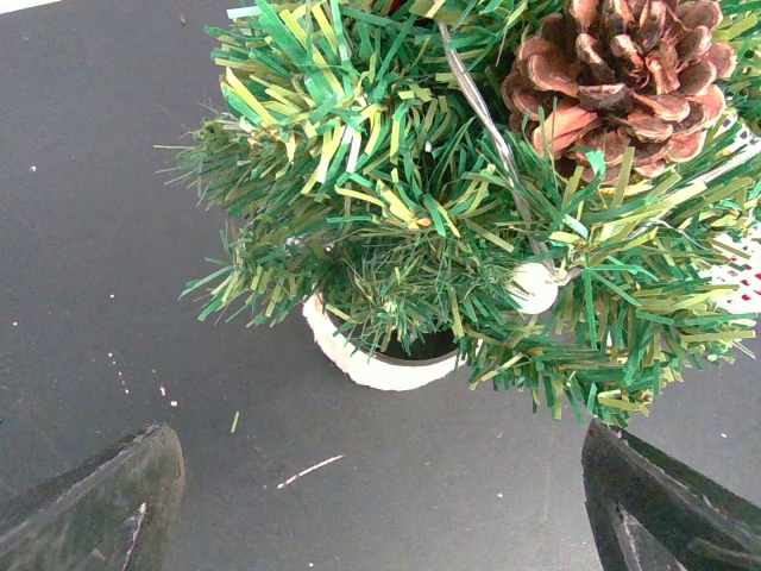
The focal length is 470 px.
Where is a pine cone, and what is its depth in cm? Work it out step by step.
Position in the image: (620, 71)
Edge pixels: (502, 91), (721, 91)
Size in pixels = 721 − 502 = 219 px
Actual size ≈ 4.4 cm
Depth = focal length × actual size / size in pixels = 470 × 4.4 / 219 = 9.4 cm
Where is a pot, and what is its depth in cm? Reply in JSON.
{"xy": [382, 371], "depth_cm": 26.8}
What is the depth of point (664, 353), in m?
0.134
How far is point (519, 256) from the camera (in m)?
0.126
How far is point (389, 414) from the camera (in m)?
0.296
